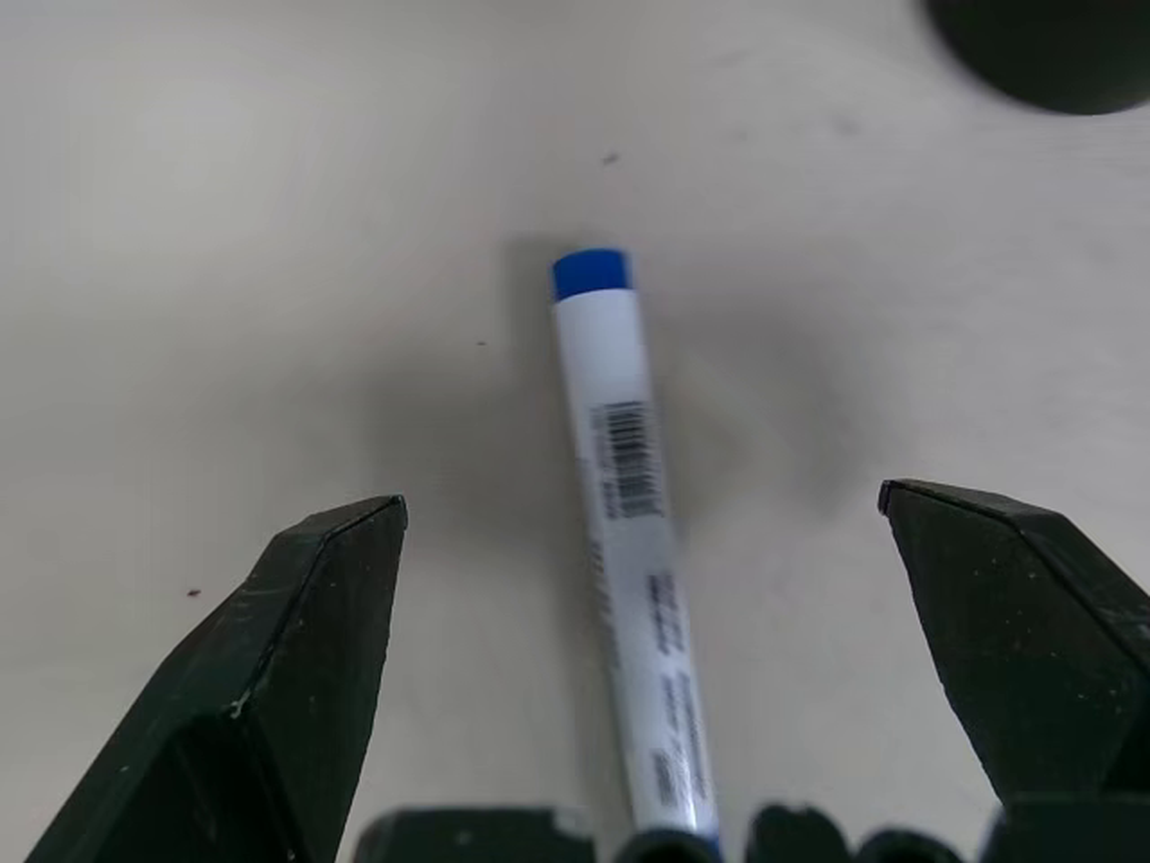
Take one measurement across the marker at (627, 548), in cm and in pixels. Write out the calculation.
Actual size ≈ 1.5 cm
Edge pixels: (591, 554), (674, 541)
Size in the image = √((674 − 591)² + (554 − 541)²) = 84 px
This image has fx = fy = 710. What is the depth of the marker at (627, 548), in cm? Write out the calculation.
Depth = focal length × actual size ÷ size in the image = 710 × 1.5 ÷ 84 = 12.7 cm
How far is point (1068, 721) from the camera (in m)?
0.068
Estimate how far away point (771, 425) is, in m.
0.136
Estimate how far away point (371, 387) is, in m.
0.138
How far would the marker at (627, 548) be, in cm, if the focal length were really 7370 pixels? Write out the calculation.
Depth = focal length × actual size ÷ size in the image = 7370 × 1.5 ÷ 84 = 131.6 cm
